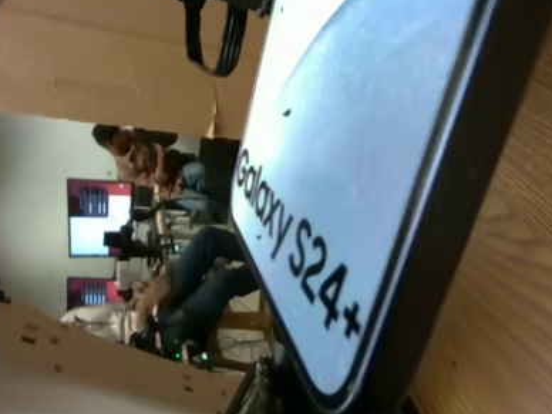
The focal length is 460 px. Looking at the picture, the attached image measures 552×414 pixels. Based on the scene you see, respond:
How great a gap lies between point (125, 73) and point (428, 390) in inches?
24.20

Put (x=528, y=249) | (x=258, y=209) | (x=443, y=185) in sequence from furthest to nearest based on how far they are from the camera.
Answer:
(x=528, y=249) > (x=258, y=209) > (x=443, y=185)

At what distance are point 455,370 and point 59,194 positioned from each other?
3997 mm

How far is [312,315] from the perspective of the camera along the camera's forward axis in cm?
6.6

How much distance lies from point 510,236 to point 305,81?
281 millimetres

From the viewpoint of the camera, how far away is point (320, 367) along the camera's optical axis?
61 millimetres

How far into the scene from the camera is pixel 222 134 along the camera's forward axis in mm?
840

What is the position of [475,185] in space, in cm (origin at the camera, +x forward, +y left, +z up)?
(4.6, -2.0, 0.2)

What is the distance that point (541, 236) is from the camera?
286 mm

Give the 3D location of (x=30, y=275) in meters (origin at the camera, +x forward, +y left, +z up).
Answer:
(3.776, 1.954, -0.547)

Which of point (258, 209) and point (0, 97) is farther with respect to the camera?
point (0, 97)

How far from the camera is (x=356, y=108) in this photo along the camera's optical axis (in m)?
0.06

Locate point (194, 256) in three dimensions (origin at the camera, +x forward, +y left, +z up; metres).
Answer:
(2.080, 0.360, -0.223)

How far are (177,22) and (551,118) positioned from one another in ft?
1.91

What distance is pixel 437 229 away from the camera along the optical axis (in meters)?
0.05

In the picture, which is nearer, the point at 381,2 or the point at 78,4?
the point at 381,2

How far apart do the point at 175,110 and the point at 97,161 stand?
3.33m

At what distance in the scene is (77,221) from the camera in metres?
2.75

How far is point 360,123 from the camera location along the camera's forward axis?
61 millimetres

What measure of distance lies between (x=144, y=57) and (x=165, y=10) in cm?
7.7

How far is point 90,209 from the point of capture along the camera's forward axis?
2.75 m

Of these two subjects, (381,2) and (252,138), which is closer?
(381,2)

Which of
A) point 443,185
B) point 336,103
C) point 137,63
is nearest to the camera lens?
point 443,185
